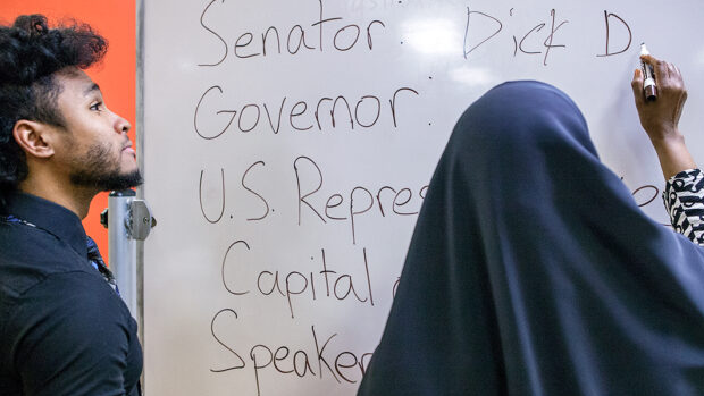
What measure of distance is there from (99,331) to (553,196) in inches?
21.2

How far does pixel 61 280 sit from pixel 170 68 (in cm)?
56

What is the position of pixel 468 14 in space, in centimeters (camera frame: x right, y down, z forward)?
(21, -32, 88)

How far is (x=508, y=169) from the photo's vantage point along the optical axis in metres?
0.49

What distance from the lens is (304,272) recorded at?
3.17 ft

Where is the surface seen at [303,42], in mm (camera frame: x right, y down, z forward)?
(-93, -301, 967)

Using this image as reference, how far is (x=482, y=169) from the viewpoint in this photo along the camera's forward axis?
0.50 m

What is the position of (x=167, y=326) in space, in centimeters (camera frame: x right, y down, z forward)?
(-38, 27, 105)

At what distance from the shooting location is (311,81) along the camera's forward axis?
3.15ft

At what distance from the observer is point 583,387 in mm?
474

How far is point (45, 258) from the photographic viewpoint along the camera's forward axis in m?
0.64

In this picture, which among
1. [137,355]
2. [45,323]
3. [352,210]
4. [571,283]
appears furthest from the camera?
[352,210]

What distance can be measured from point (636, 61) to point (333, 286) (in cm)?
65

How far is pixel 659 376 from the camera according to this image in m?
0.48

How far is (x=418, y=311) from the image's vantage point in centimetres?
51

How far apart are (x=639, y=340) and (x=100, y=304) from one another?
2.00 ft

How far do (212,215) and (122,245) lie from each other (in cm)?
18

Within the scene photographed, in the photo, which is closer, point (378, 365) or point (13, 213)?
point (378, 365)

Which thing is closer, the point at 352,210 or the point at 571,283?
the point at 571,283

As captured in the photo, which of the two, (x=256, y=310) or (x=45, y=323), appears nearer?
(x=45, y=323)

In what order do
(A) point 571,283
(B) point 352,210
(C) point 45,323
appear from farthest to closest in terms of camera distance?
(B) point 352,210, (C) point 45,323, (A) point 571,283

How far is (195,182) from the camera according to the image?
1029 mm

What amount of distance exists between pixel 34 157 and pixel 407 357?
591mm
